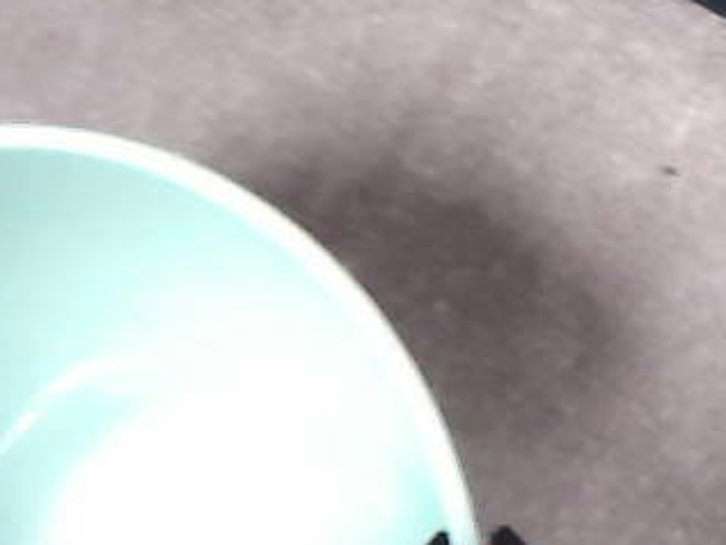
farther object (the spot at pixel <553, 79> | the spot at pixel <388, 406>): spot at pixel <553, 79>
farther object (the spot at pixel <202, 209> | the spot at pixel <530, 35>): spot at pixel <530, 35>
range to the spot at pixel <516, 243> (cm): 17.4
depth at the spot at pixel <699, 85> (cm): 17.2
